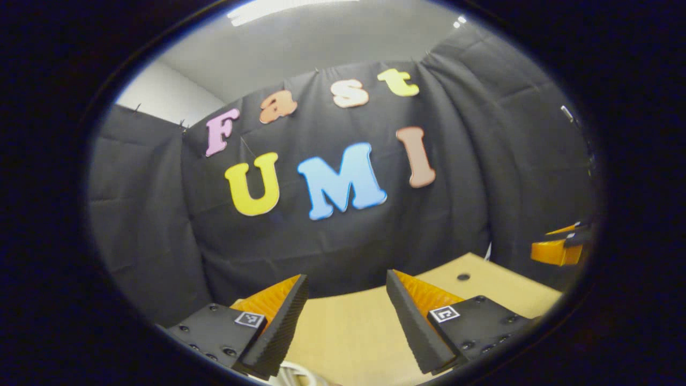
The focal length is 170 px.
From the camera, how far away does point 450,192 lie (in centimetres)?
85.9

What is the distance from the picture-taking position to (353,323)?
1.469 feet

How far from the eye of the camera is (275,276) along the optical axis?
868 millimetres

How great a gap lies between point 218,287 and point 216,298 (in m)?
0.177

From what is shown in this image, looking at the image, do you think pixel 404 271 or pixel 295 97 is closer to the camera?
pixel 404 271

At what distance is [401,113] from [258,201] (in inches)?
43.36

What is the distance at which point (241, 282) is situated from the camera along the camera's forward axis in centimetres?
87.4

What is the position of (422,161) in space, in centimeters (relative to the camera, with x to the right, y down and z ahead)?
(45.7, -22.4, 87.9)

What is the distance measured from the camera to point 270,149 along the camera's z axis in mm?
997

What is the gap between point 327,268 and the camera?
2.818 ft

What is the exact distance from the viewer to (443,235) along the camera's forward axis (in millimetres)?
844

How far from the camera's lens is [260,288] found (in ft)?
2.803

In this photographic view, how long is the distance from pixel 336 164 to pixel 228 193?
2.501 feet

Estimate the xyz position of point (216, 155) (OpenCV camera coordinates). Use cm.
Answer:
(-96.9, -36.3, 103.6)

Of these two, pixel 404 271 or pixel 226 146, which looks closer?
pixel 404 271

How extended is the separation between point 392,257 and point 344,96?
1189 mm
